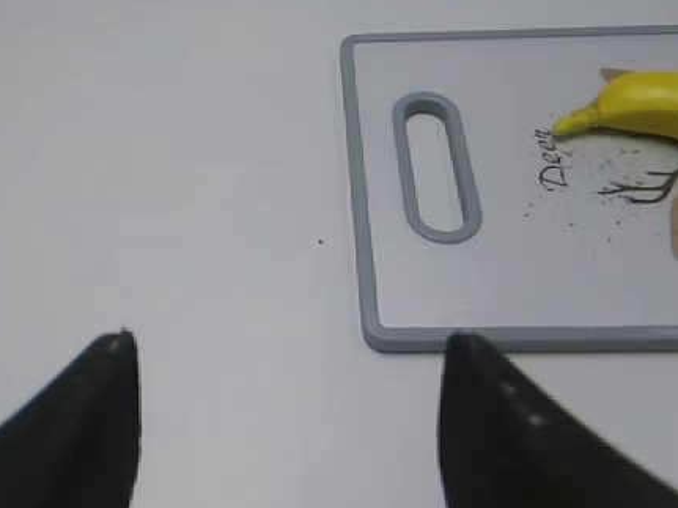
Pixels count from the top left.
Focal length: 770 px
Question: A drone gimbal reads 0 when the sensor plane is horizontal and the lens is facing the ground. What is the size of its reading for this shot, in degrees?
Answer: 34°

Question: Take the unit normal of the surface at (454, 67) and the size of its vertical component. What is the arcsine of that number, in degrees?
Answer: 89°

